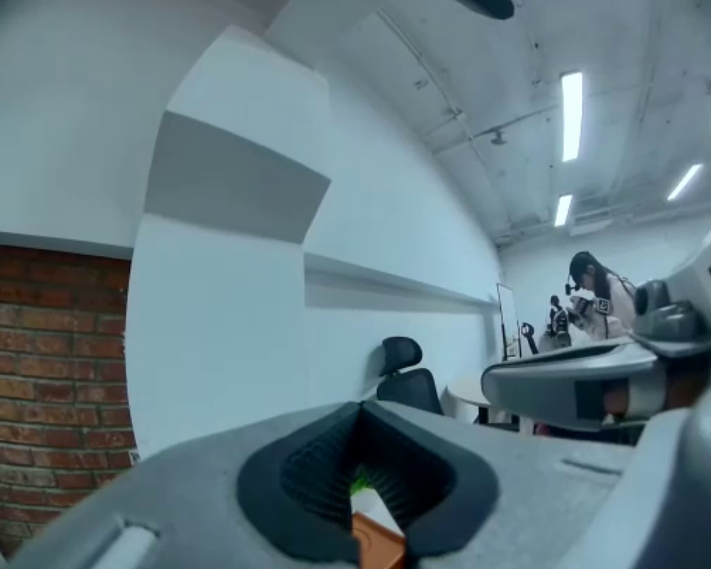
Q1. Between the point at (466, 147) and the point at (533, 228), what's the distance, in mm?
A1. 2833 mm

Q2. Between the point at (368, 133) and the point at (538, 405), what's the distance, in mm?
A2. 1408 mm

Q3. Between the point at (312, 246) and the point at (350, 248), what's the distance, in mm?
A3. 171 mm

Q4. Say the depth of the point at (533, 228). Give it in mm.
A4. 3481 mm

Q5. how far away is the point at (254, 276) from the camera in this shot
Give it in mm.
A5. 489 mm

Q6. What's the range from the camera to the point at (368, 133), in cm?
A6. 112.1 cm

